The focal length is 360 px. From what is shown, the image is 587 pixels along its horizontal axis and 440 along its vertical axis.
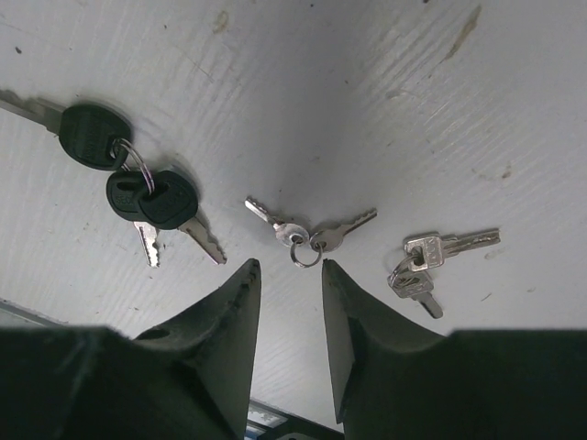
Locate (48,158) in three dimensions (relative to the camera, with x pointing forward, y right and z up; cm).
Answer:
(13.7, -9.6, 2.5)

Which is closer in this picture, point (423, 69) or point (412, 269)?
point (423, 69)

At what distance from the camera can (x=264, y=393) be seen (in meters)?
0.248

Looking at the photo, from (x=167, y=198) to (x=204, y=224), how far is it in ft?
0.075

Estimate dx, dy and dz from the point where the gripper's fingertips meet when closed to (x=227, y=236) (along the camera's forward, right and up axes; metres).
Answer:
(0.009, -0.029, 0.011)

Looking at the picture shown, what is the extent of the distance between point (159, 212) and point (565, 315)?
0.207 metres

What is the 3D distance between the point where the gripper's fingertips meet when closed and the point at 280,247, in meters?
0.015

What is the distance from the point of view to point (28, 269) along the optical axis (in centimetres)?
17.7

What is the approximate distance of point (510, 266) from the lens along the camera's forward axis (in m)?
0.165

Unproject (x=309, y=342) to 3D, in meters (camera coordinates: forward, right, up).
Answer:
(0.207, 0.009, -0.070)

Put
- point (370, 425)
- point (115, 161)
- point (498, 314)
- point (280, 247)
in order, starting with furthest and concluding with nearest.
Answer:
1. point (498, 314)
2. point (280, 247)
3. point (115, 161)
4. point (370, 425)

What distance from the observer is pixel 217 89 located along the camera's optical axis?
0.390 feet

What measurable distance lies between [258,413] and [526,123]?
0.838ft

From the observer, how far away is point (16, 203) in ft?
0.496

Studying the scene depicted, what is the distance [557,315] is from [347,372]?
16.6 centimetres

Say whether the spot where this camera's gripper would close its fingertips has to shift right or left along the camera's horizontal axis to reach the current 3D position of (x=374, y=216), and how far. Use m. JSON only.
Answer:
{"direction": "right", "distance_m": 0.035}

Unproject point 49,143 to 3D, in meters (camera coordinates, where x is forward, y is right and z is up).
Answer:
(0.133, -0.092, 0.030)

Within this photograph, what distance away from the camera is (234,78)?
0.381 ft

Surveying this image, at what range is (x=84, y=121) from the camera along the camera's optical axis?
0.121 metres

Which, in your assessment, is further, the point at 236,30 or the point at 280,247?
the point at 280,247

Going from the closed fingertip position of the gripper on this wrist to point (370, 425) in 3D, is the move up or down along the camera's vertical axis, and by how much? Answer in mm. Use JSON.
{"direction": "down", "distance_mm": 22}

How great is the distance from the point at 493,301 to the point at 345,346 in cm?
13.3

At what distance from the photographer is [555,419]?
3.0 cm

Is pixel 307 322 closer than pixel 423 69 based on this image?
No

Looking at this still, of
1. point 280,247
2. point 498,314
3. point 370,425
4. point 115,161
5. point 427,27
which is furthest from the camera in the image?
point 498,314

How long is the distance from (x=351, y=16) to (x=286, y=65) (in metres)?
0.024

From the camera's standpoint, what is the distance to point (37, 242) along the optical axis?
165 mm
